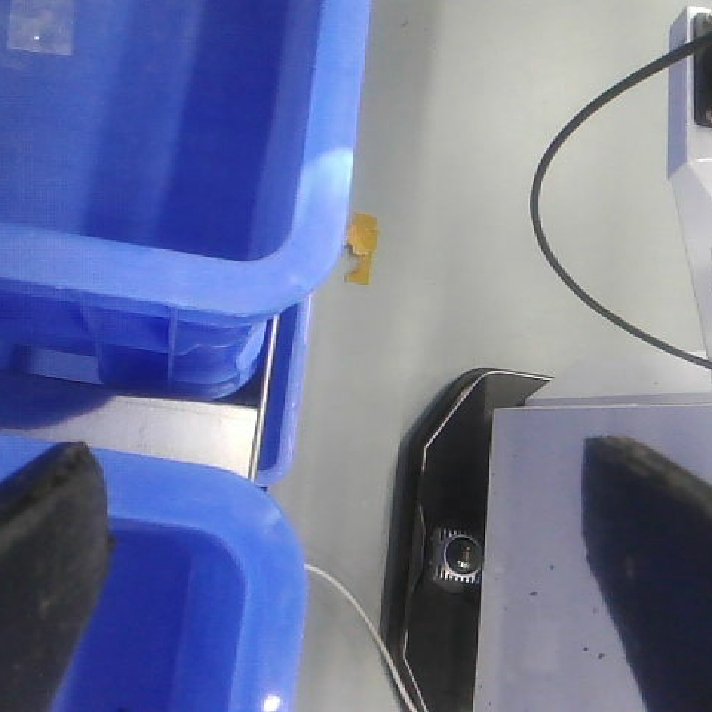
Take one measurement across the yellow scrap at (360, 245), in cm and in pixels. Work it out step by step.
Actual size ≈ 12.2 cm
Opposite edges: (354, 282), (367, 213)
Size in pixels = sqrt((367 - 354)^2 + (282 - 213)^2) = 70 px
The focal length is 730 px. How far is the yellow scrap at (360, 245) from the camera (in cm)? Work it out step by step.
Distance = focal length * actual size / size in pixels = 730 * 12.2 / 70 = 127.2 cm
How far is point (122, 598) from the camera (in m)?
0.308
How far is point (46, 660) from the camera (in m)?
0.087
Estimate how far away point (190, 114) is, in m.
0.380
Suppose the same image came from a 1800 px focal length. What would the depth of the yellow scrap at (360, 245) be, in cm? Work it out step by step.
Distance = focal length * actual size / size in pixels = 1800 * 12.2 / 70 = 313.7 cm
